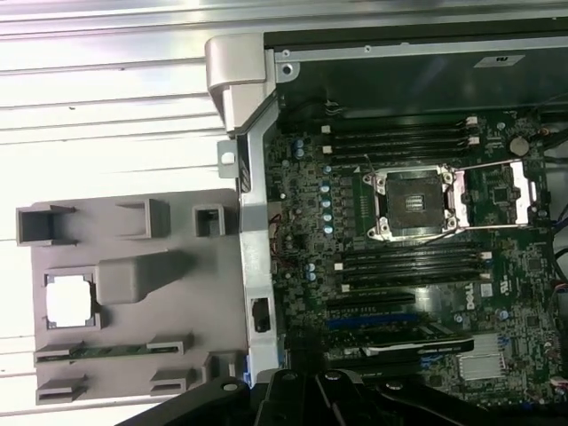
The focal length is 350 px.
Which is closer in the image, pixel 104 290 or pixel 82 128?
pixel 104 290

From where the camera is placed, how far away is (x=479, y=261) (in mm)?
353

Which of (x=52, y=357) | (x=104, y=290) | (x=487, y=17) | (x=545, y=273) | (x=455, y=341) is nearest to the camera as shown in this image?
(x=104, y=290)

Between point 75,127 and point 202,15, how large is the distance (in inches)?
7.28

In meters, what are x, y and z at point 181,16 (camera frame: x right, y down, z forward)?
(-0.113, -0.222, 0.384)

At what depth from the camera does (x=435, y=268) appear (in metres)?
0.357

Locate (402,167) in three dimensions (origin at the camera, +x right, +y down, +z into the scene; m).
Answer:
(0.122, -0.051, 0.360)

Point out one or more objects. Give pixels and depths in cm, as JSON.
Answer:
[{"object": "cpu", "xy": [69, 299], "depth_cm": 34.7}]

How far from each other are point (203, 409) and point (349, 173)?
0.971 feet

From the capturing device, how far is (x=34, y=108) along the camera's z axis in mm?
376

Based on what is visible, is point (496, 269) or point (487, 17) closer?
point (496, 269)

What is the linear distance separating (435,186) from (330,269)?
13.7cm

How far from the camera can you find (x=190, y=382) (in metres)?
0.353

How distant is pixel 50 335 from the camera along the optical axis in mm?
358

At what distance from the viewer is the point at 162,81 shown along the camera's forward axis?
380 millimetres

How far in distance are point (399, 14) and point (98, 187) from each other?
38.3cm

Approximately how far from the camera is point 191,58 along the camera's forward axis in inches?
15.03

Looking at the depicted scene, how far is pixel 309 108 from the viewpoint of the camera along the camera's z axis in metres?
0.325
